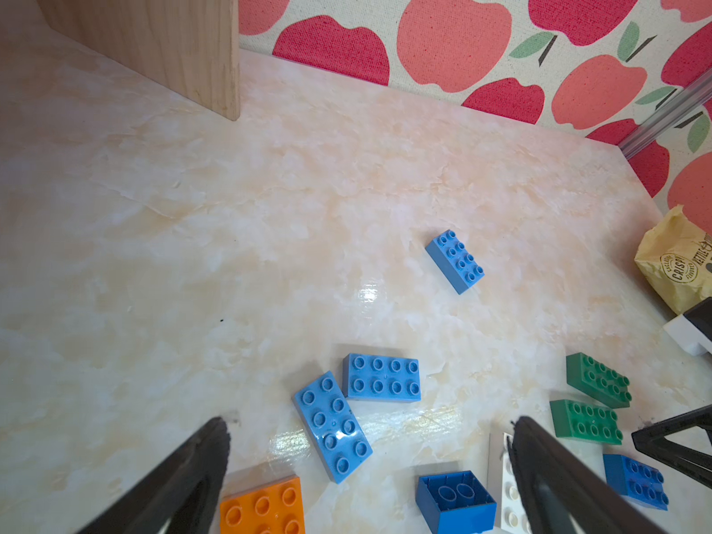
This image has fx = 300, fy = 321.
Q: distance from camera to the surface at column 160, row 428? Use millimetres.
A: About 210 mm.
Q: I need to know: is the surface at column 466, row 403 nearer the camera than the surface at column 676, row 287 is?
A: yes
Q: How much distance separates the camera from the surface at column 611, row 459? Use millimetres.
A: About 284 mm.
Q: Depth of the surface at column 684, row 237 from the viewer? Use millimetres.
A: I'd say 427 mm.
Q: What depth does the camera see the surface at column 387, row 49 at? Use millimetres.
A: Approximately 458 mm.
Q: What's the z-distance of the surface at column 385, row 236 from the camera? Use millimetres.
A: Estimated at 336 mm.
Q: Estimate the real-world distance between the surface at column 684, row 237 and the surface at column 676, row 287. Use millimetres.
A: ~97 mm
